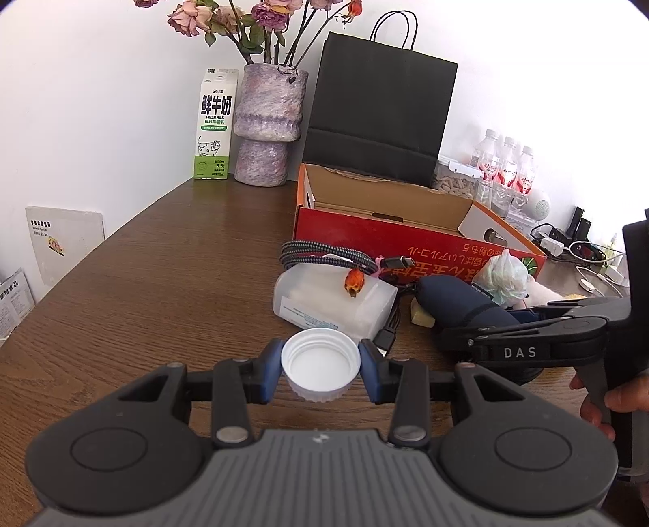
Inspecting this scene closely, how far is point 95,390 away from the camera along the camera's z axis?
145 millimetres

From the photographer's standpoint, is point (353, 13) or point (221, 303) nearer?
point (221, 303)

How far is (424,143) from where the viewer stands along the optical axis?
510mm

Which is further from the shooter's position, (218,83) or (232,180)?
(232,180)

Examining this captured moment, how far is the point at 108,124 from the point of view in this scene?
569 millimetres

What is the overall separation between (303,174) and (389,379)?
1.120ft

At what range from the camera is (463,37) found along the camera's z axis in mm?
476

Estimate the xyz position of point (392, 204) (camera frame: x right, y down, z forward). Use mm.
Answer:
(121, -117, 506)

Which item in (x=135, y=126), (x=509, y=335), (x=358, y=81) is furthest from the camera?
(x=135, y=126)

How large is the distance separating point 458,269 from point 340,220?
0.15m

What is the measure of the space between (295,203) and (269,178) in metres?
0.10

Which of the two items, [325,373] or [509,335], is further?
[509,335]

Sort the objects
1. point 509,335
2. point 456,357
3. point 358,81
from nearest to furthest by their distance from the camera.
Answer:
point 509,335 < point 456,357 < point 358,81

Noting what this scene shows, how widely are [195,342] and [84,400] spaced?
0.10 meters

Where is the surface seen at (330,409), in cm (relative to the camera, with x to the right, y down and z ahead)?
(0.5, 8.8, 17.9)

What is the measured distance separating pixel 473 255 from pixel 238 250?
0.865 ft

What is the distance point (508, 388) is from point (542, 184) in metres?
0.84

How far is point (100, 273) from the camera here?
248 millimetres

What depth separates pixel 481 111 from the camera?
56.7 centimetres

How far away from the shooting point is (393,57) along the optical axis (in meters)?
0.44

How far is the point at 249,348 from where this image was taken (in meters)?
0.21

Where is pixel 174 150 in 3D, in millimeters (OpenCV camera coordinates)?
(-352, -289, 619)

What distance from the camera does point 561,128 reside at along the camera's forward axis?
0.56m
